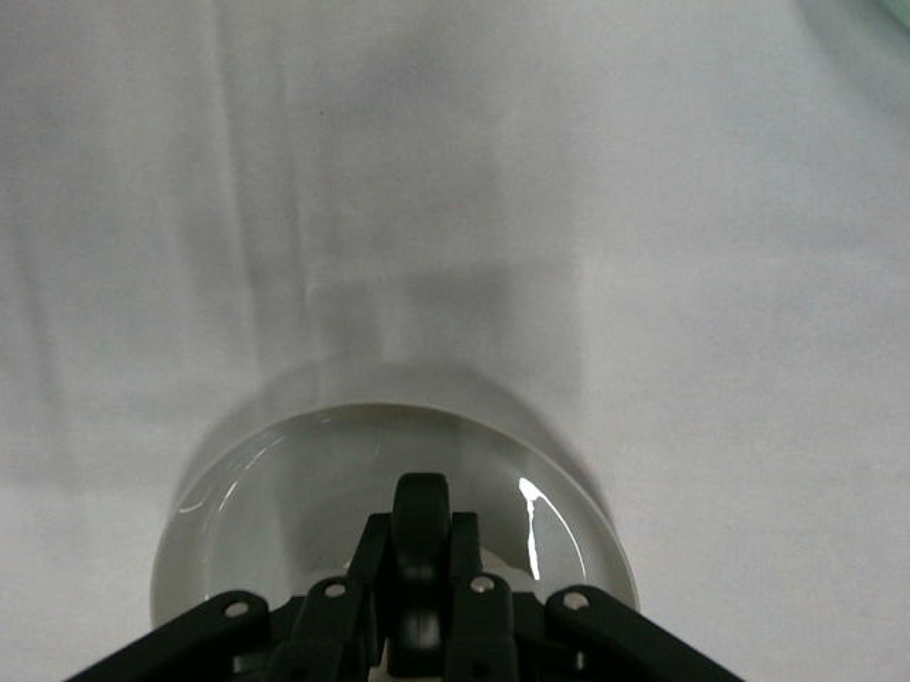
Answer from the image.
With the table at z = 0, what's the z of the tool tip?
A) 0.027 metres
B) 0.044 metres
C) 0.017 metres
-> B
